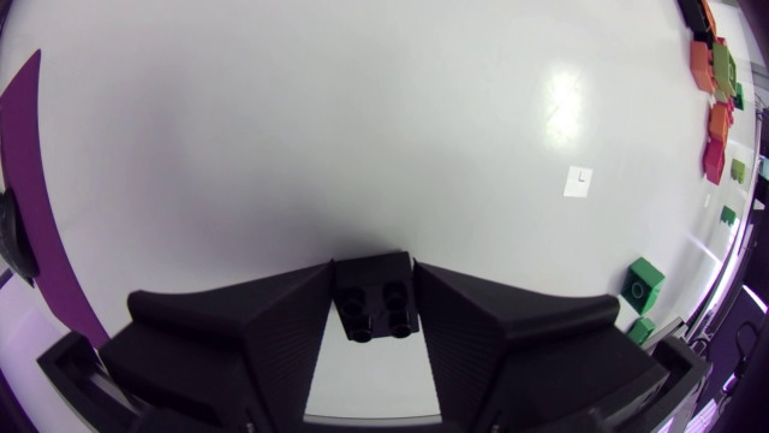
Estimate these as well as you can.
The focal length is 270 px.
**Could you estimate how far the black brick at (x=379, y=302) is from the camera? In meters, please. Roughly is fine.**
0.10

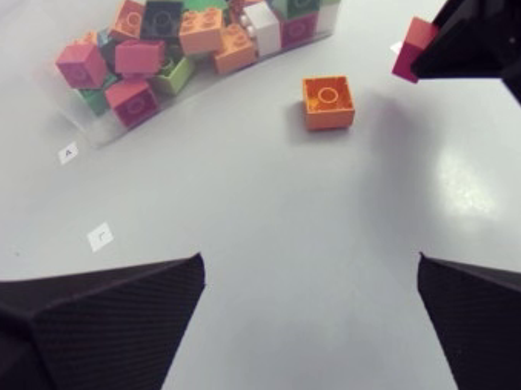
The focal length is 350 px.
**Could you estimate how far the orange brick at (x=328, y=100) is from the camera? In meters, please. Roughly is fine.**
0.24

